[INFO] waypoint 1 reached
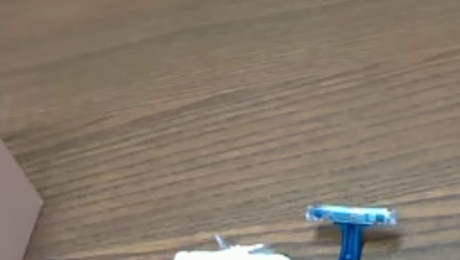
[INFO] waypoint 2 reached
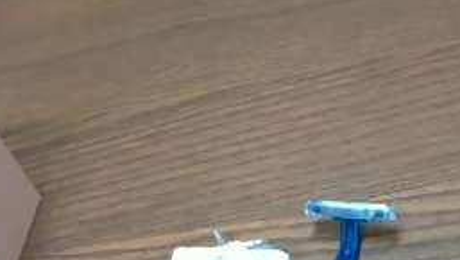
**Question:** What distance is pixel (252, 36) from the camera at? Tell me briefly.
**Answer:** About 45.3 cm.

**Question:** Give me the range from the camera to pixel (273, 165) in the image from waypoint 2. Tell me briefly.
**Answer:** Roughly 34.3 cm from the viewpoint.

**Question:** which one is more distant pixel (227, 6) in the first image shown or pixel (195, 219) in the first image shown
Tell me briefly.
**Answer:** Pixel (227, 6) in the first image shown is further.

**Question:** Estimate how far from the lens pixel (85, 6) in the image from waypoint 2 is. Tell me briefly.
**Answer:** It's roughly 57.2 cm from the lens.

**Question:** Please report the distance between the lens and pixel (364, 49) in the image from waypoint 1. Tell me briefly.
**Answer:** I'd estimate 41.0 cm.

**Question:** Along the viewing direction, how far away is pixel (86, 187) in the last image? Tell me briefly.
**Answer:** Depth: 37.3 cm.

